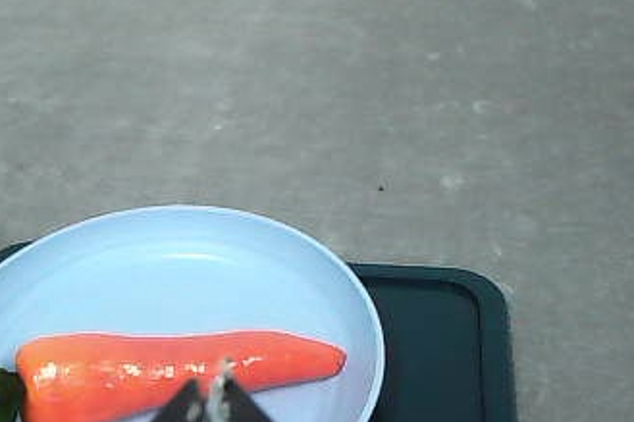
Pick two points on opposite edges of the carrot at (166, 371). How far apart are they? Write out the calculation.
True size: about 13.3 cm
Edges: (26, 388), (340, 350)
Apparent size = sqrt((340 - 26)^2 + (388 - 350)^2) = 316 px
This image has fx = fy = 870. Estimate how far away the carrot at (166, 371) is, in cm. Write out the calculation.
Distance from the camera = focal length * true size / apparent size = 870 * 13.3 / 316 = 36.6 cm
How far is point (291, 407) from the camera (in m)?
0.37
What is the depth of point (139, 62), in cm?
64.4
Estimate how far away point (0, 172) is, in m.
0.55
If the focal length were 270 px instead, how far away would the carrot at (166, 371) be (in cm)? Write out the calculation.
Distance from the camera = focal length * true size / apparent size = 270 * 13.3 / 316 = 11.4 cm
